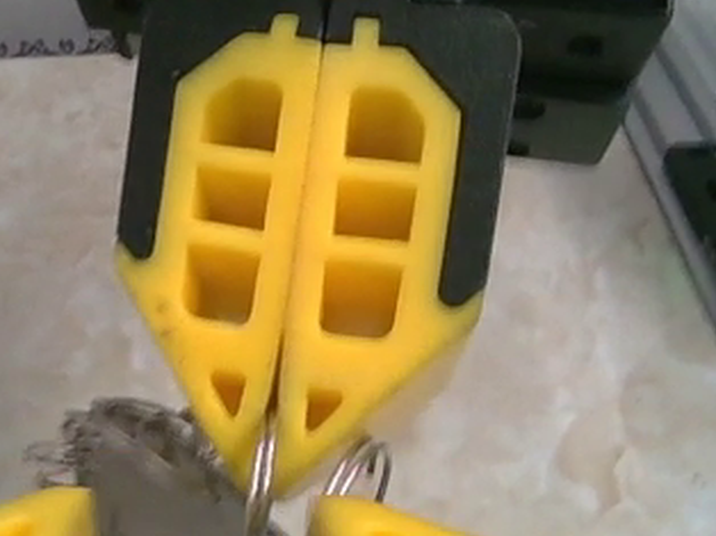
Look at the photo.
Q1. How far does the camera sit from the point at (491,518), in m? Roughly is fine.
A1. roughly 0.39 m

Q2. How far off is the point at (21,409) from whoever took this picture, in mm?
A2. roughly 415 mm

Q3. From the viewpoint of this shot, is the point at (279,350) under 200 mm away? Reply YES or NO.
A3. YES

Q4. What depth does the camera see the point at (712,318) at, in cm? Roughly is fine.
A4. roughly 47 cm

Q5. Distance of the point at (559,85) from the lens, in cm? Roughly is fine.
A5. roughly 17 cm

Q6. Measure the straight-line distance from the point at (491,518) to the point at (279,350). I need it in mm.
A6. roughly 286 mm

